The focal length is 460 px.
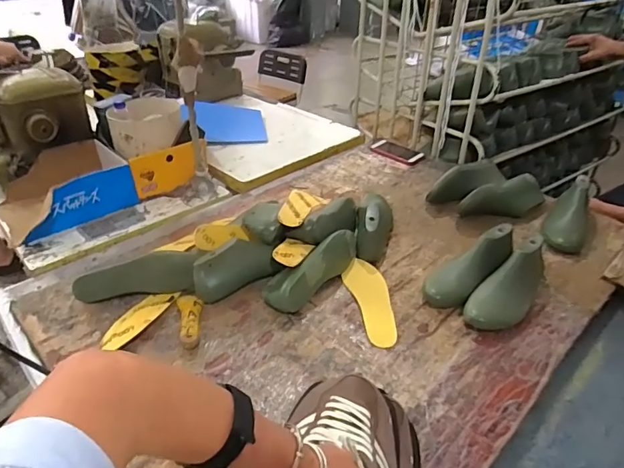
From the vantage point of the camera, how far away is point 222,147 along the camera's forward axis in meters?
1.412

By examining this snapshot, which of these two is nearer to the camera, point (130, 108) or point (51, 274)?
point (51, 274)

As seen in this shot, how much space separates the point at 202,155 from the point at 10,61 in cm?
114.4

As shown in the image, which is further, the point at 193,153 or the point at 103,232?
the point at 193,153

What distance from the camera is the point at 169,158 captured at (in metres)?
1.197

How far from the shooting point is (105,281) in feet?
2.812

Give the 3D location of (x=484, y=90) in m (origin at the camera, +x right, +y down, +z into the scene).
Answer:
(0.481, -0.403, 1.320)

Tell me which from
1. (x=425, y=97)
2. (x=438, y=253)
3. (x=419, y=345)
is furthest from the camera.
(x=425, y=97)

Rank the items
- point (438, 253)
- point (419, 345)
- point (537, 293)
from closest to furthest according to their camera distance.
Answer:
point (419, 345)
point (537, 293)
point (438, 253)

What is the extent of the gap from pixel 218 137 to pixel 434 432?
1.070 metres

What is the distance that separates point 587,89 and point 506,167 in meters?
0.411

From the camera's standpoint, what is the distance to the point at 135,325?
0.802 m

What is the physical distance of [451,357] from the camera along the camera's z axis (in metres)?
0.790

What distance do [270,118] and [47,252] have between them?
0.916 metres

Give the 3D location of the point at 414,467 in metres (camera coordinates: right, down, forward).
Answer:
(0.136, 0.313, 0.625)

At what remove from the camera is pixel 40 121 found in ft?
3.749

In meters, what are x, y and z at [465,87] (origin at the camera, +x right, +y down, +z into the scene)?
(0.441, -0.423, 1.355)

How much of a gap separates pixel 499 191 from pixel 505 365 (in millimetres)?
485

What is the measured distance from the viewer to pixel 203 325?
0.842 meters

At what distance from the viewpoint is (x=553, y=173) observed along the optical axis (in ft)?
6.159

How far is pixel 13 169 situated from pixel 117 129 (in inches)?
11.75

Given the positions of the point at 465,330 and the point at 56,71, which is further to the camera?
the point at 56,71

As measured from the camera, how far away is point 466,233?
3.556ft
